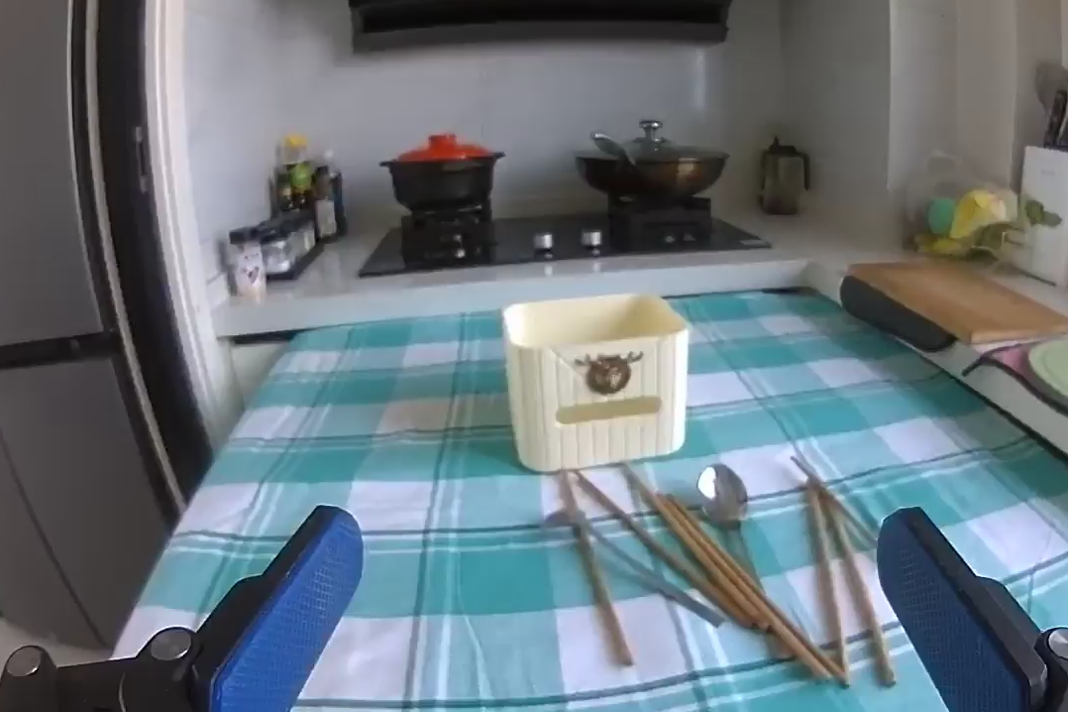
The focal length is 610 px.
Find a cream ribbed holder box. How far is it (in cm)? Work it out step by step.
Position in the image: (598, 372)
Edge pixels: (509, 390), (687, 372)
Size in pixels = sqrt((687 - 509)^2 + (390 - 372)^2) = 179 px
Actual size ≈ 16.0 cm
Distance from the camera = focal length * actual size / size in pixels = 610 * 16.0 / 179 = 54.5 cm
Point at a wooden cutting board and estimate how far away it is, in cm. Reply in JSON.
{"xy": [978, 309], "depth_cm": 72.6}
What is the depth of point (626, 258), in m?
1.050
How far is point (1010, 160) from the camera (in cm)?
97.4
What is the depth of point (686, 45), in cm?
142.0
